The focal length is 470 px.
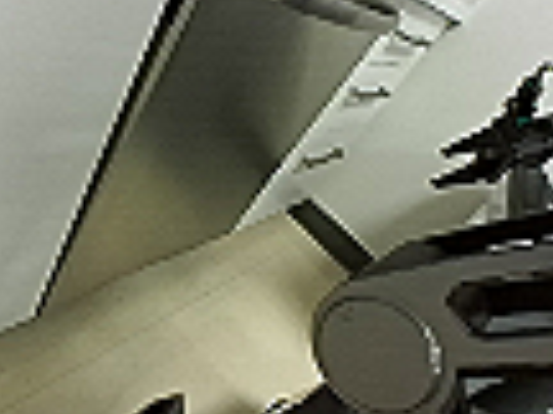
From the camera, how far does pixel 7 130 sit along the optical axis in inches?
19.51

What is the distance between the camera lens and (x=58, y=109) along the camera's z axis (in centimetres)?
52.0

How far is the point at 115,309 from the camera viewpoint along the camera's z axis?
1074 mm

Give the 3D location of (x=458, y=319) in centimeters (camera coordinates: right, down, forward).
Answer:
(14.1, 8.8, 36.7)

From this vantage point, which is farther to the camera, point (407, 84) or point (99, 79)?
point (407, 84)

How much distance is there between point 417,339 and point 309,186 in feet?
4.479

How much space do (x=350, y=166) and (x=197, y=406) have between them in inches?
39.77

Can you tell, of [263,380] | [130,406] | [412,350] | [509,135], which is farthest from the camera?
[263,380]

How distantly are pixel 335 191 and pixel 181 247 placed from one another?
747 millimetres

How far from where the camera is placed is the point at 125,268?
100.8 centimetres

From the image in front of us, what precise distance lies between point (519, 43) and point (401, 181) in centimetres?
52.3

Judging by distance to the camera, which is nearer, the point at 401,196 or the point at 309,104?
the point at 309,104

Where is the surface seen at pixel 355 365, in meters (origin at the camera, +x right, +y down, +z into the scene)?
(0.069, 0.140, 0.410)

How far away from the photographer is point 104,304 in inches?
41.98

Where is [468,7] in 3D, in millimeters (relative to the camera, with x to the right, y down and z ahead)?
(527, -550, 1330)

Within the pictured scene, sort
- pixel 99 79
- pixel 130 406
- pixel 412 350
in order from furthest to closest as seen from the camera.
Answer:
1. pixel 130 406
2. pixel 99 79
3. pixel 412 350

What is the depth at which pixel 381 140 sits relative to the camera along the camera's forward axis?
1.624 meters

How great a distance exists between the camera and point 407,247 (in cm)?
48.8

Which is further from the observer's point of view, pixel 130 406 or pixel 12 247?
pixel 130 406

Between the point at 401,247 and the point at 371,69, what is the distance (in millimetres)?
836

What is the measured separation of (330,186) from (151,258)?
86.0cm

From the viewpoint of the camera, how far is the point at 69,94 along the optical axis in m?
0.515

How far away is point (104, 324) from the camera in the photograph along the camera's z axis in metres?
1.028
